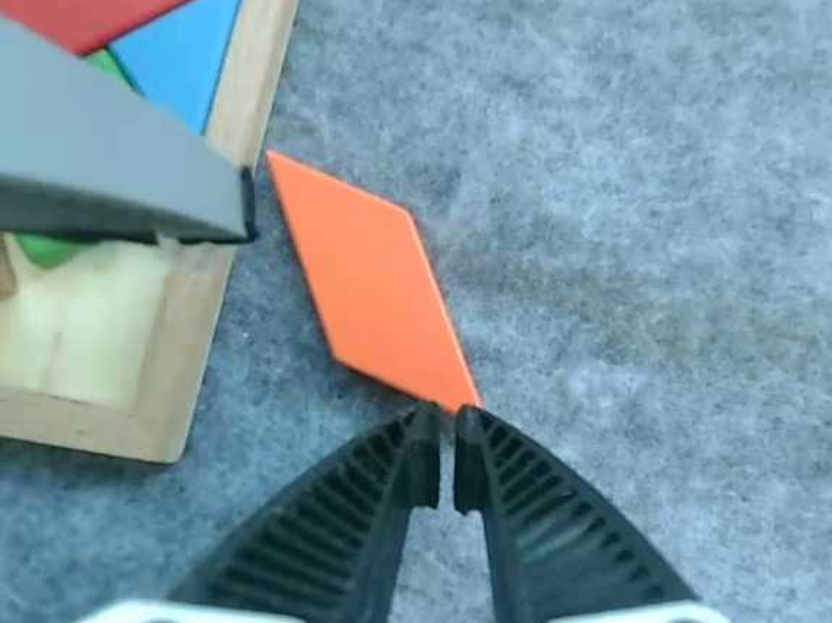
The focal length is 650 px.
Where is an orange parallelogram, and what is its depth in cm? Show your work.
Position in the image: (369, 284)
Edge pixels: (313, 300), (427, 258)
Size in the image = √((427 - 313)² + (300 - 258)²) = 121 px
Real size ≈ 2.5 cm
Distance = focal length · real size / size in the image = 650 · 2.5 / 121 = 13.4 cm
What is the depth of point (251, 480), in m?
0.135
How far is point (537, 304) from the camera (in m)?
0.148
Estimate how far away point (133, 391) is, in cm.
13.4
